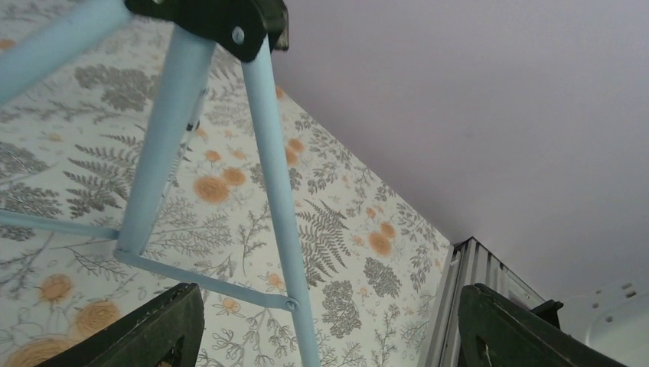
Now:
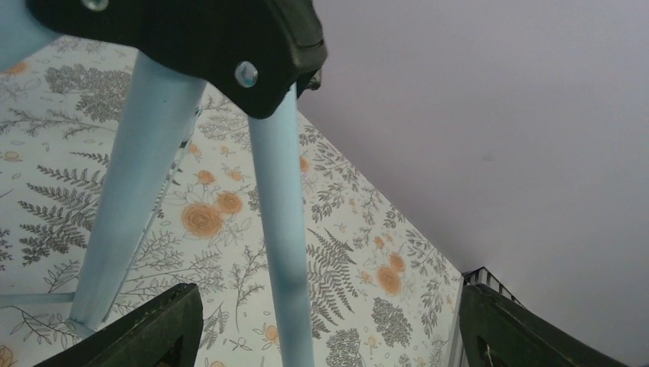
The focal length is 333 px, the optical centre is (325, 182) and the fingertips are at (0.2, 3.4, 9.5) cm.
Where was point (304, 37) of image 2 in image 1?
[269, 10]
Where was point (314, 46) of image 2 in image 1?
[276, 16]
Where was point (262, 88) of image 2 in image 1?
[247, 42]
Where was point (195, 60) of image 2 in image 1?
[208, 27]
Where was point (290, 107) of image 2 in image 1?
[267, 59]
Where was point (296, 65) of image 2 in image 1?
[264, 27]
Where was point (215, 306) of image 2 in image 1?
[225, 257]
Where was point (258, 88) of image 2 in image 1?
[245, 43]
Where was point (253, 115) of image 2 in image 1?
[243, 60]
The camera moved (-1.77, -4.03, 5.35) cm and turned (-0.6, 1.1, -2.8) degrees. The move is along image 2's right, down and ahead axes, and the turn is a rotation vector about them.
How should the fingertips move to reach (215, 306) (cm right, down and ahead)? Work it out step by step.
Match in image 1: (225, 257)
Lens distortion: small
Without the rotation = (225, 257) rotated by (0.6, -1.1, 2.8) degrees = (215, 249)
Parallax in y = 249 - 306 = -57 px
Pixels from centre = 249 - 182 = 67 px
Depth = (focal length * move down - pixels from centre * move ahead) / parallax = (333 * (-4.03) - 67 * 5.35) / (-57) = (-1341.99 - 358.45) / (-57) = -1700.44 / (-57) = 29.8 cm
Right of the camera ~ -10.0 cm
Down from the camera ~ 11.3 cm
Offset = (right, down, depth) - fingertips = (-10.0, 11.3, 29.8) - (0.2, 3.4, 9.5) = (-10.2, 7.9, 20.3) cm
Would closing now pinch that exact spot? no
